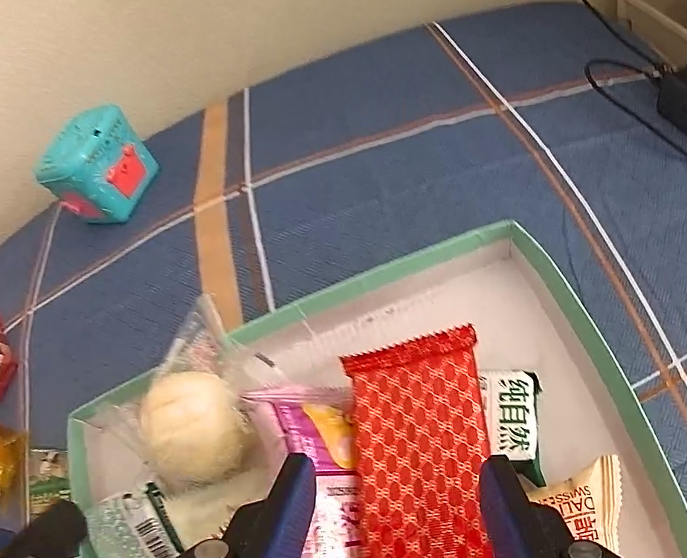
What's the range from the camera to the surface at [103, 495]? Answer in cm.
Somewhere near 23.6 cm.
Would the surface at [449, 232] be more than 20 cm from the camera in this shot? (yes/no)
yes
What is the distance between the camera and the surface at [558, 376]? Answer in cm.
Its depth is about 20.5 cm.
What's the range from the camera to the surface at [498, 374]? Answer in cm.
About 18.9 cm.
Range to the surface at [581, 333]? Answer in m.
That's 0.195 m.
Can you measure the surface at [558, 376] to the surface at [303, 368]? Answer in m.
Estimated: 0.135 m.
